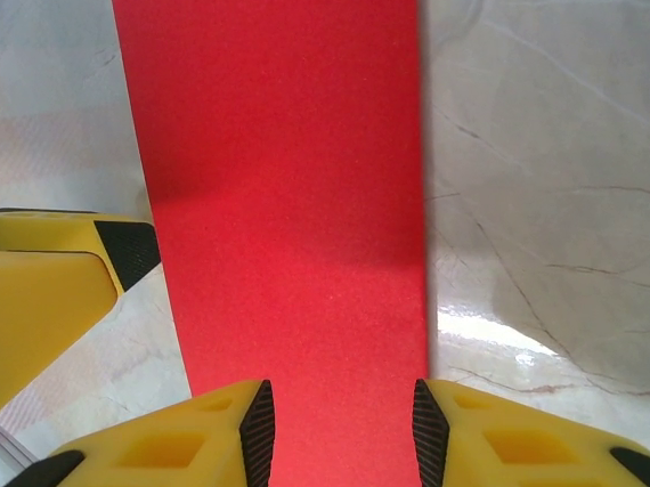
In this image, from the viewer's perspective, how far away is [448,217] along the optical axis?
0.103 m

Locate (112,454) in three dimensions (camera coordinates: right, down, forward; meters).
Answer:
(-0.030, 0.030, 0.064)

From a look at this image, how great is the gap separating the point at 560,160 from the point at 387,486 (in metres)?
0.114

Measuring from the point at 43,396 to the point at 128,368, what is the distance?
190 millimetres

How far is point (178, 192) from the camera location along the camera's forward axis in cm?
14.6

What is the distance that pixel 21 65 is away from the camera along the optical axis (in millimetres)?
208

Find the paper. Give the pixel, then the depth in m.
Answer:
[285, 186], 0.123 m

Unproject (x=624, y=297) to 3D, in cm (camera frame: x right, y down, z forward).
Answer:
(5.9, 1.0, 8.6)

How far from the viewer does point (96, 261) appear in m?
0.115

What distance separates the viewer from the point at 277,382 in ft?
0.501

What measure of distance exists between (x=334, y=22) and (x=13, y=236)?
0.455ft

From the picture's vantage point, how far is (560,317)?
95mm

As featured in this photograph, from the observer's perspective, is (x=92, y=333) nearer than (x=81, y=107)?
No

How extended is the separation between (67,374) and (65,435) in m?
0.093

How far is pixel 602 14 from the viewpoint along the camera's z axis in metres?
0.073

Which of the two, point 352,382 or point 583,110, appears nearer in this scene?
point 583,110

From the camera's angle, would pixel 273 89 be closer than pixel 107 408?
Yes

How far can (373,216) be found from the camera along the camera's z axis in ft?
0.369
